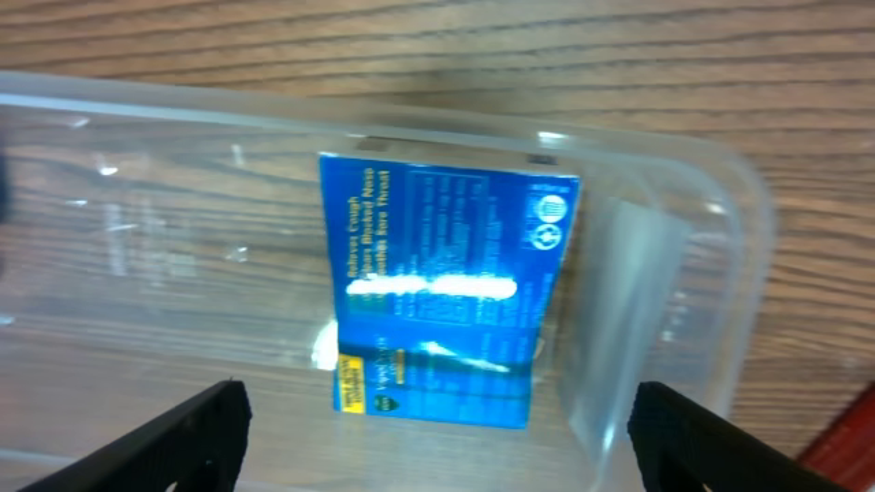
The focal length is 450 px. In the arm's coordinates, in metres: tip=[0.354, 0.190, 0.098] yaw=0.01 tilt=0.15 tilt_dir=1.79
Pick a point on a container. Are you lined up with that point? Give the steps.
Container: at (166, 287)
Going straight down, the gripper lands at: (439, 295)
Error right in the picture ~ -0.131 m
Error up in the picture ~ -0.019 m
Picture right, in the arm's axes = (cos(yaw), sin(yaw)) = (cos(0.01), sin(0.01)) = (1.000, 0.010)
Picture up, in the arm's axes = (-sin(yaw), cos(yaw)) = (-0.010, 1.000)
Move = error right * picture right + error up * picture up = -0.131 * (1.000, 0.010) + (-0.019) * (-0.010, 1.000) = (-0.131, -0.020) m
Goal = tip + move = (0.354, 0.190) + (-0.131, -0.020) = (0.223, 0.170) m
Distance to move = sqrt((-0.131)**2 + (-0.020)**2) = 0.133 m
Lined up (within 0.02 m)? 0.133 >= 0.02, so no
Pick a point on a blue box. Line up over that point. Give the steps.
Blue box: at (447, 234)
Going straight down, the gripper lands at: (439, 295)
Error right in the picture ~ 0.003 m
Error up in the picture ~ 0.022 m
Picture right, in the arm's axes = (cos(yaw), sin(yaw)) = (cos(0.01), sin(0.01)) = (1.000, 0.010)
Picture up, in the arm's axes = (-sin(yaw), cos(yaw)) = (-0.010, 1.000)
Move = error right * picture right + error up * picture up = 0.003 * (1.000, 0.010) + 0.022 * (-0.010, 1.000) = (0.003, 0.022) m
Goal = tip + move = (0.354, 0.190) + (0.003, 0.022) = (0.357, 0.212) m
Distance to move = sqrt(0.003**2 + 0.022**2) = 0.022 m
Lined up before moving (within 0.02 m)? 0.022 >= 0.02, so no
